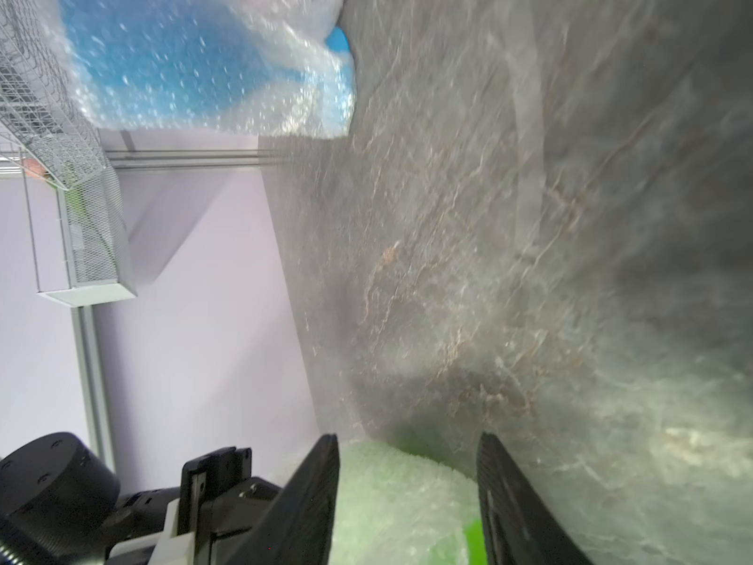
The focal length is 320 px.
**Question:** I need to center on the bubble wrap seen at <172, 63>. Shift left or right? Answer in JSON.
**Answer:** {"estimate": "left"}

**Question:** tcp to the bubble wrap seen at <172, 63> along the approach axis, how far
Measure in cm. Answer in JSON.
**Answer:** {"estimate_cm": 16.4}

